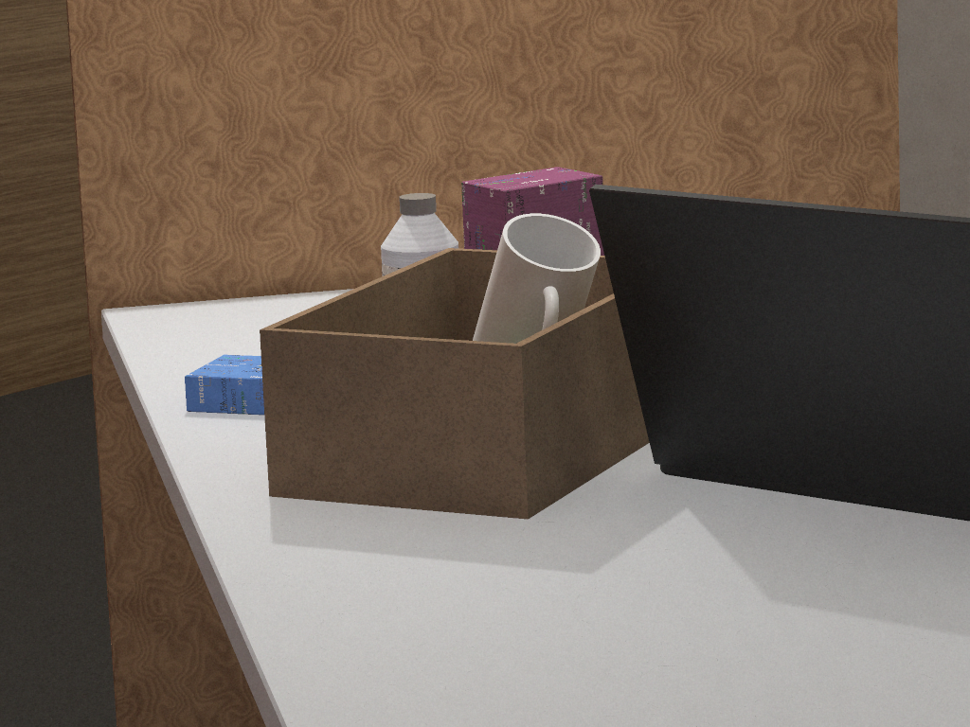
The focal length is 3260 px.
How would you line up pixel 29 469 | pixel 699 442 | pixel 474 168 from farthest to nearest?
1. pixel 29 469
2. pixel 474 168
3. pixel 699 442

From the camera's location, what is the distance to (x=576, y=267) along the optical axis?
2398 millimetres

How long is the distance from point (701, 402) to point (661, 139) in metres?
0.814

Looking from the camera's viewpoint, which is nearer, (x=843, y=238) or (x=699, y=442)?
(x=843, y=238)

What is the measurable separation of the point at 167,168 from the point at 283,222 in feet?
0.388

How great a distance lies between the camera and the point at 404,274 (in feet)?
8.007

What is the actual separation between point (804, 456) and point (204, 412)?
545 millimetres

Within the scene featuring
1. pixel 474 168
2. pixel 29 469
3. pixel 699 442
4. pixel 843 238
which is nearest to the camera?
pixel 843 238

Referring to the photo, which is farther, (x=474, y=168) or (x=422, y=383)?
(x=474, y=168)

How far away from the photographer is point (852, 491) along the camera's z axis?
7.221 feet

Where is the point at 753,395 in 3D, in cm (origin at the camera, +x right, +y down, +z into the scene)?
(18.2, 2.2, 220.9)

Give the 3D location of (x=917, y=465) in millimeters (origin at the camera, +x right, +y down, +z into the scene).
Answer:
(286, 67, 2154)

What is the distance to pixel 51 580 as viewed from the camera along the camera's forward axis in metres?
5.296

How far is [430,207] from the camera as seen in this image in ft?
8.755

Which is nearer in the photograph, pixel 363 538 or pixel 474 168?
pixel 363 538

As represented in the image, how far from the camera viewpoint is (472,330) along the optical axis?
2.521 metres

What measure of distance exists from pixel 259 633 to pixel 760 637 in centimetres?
30.4

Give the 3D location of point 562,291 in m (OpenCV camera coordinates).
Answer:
(0.056, -0.052, 2.344)

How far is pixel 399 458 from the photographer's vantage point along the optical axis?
2.233 m

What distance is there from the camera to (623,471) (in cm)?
231.1

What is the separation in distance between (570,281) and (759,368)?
7.95 inches

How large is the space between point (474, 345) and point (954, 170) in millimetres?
4020

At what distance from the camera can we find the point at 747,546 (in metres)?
2.115
